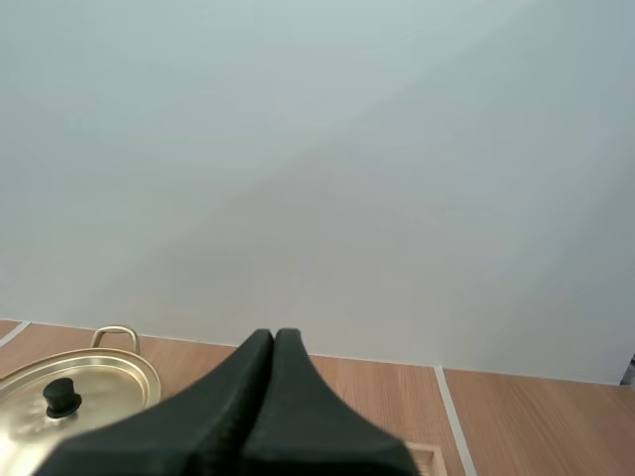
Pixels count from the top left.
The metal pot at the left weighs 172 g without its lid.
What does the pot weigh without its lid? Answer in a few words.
172 g
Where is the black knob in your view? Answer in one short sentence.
The black knob is on top of the round metal lid.
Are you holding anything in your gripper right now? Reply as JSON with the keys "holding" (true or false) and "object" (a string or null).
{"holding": false, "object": null}
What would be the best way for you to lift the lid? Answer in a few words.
Grip the black knob and lift straight up.
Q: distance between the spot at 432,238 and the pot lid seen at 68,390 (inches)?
Roughly 16.2in in a straight line.
